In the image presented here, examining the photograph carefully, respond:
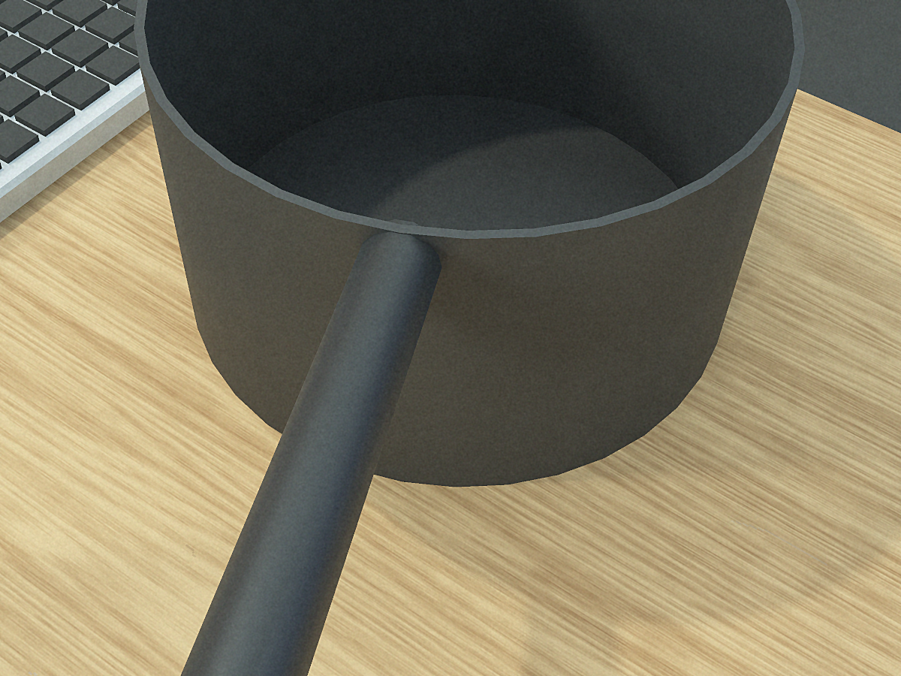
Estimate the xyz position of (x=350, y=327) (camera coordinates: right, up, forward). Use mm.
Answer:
(-23, 3, 309)

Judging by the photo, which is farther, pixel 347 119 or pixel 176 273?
pixel 347 119

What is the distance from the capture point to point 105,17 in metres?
0.56

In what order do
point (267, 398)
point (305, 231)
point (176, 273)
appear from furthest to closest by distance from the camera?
point (176, 273)
point (267, 398)
point (305, 231)

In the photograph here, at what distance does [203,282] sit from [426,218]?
11.2 cm

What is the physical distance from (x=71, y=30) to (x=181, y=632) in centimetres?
27.8

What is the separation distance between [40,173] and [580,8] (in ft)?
0.70

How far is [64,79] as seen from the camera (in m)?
0.53

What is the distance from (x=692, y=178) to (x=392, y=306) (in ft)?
0.72

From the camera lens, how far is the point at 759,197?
15.89 inches

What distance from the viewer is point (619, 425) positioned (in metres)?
0.43

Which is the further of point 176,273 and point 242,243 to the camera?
point 176,273

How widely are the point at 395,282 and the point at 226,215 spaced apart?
0.07 m

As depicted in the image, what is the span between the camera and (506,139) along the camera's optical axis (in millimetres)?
532

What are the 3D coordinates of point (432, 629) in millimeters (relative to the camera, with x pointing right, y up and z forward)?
(-5, -86, 394)

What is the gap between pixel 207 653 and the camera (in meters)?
0.24

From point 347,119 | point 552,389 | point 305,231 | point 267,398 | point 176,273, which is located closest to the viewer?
point 305,231

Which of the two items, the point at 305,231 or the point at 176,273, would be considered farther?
the point at 176,273

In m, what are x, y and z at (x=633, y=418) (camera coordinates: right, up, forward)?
(0.059, -0.026, 0.428)

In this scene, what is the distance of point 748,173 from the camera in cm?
37.1

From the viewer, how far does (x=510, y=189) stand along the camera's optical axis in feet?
1.68

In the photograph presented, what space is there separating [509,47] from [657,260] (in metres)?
0.19

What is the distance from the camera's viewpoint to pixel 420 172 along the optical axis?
51.8 centimetres
